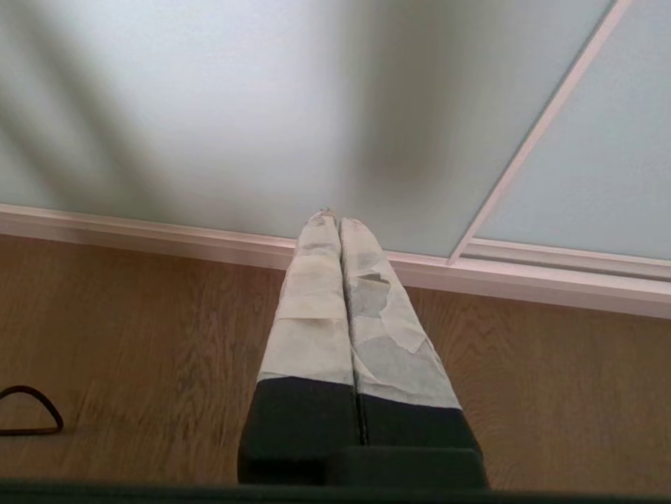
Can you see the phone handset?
No
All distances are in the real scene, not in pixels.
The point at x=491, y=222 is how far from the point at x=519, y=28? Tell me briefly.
My estimate is 29.4cm.
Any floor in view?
Yes
